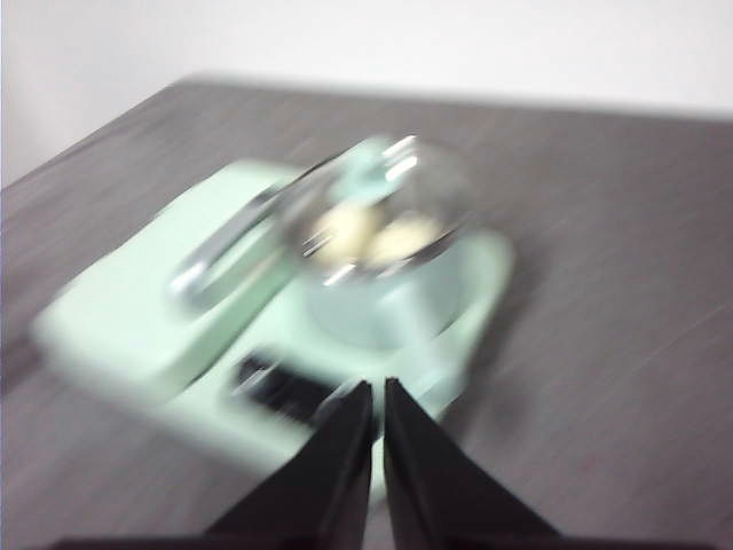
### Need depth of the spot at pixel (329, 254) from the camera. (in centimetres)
37.7 centimetres.

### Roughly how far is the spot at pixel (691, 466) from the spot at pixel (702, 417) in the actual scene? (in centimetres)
4.4 centimetres.

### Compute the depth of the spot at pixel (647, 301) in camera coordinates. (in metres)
0.475 metres.

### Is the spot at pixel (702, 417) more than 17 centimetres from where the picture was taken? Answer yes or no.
Yes.

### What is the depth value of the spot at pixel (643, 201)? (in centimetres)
58.3 centimetres.

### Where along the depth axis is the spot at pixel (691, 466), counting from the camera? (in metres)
0.362 metres.

